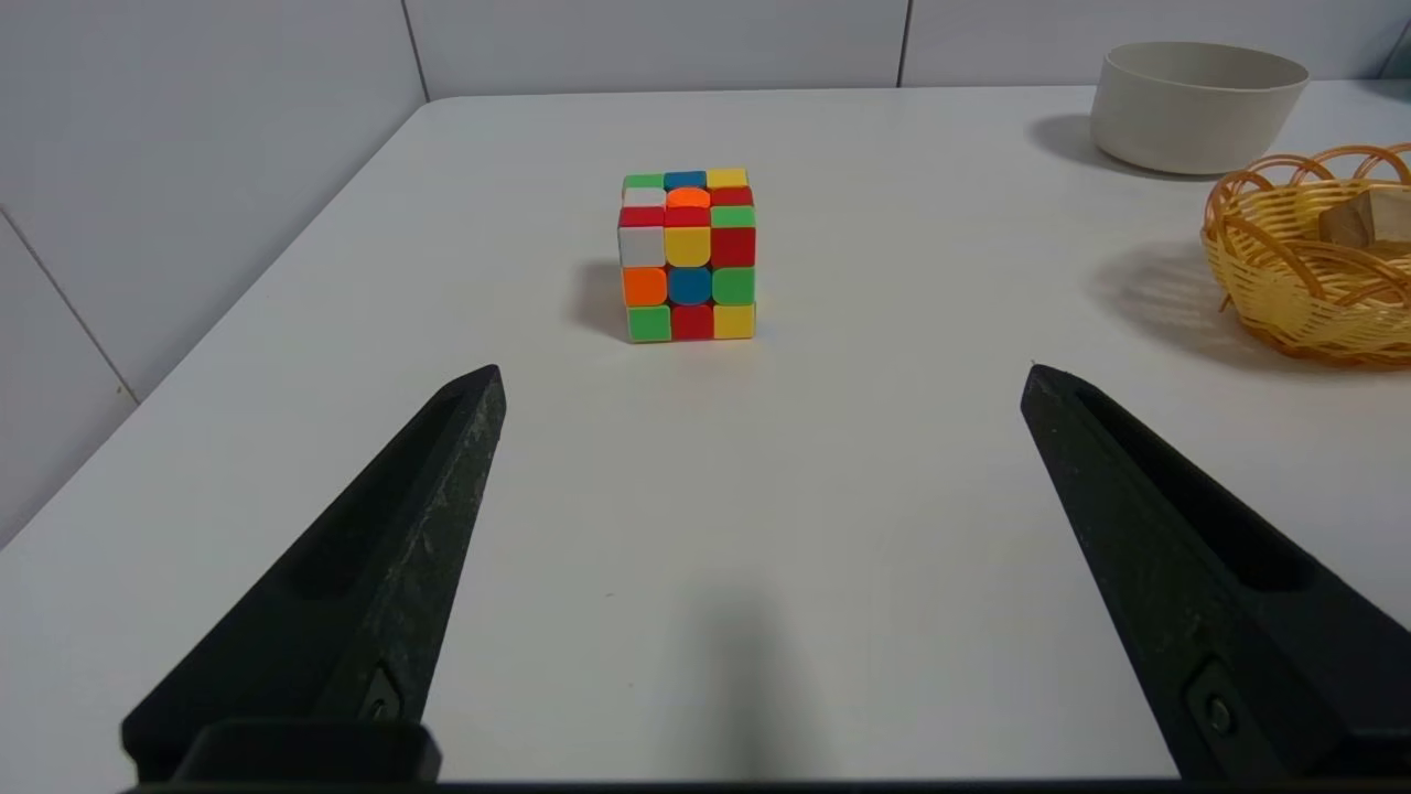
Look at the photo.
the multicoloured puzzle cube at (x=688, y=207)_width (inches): 2
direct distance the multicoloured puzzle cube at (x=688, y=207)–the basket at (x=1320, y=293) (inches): 10
